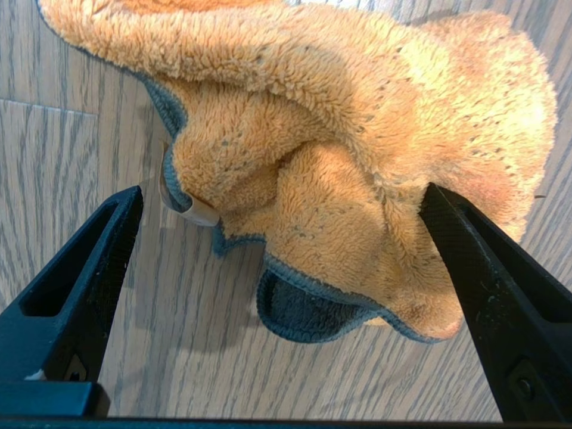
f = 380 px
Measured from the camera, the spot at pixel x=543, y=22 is 149 millimeters away.
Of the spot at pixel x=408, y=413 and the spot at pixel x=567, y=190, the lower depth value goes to the spot at pixel x=567, y=190.
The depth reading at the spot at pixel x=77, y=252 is 85 millimeters.
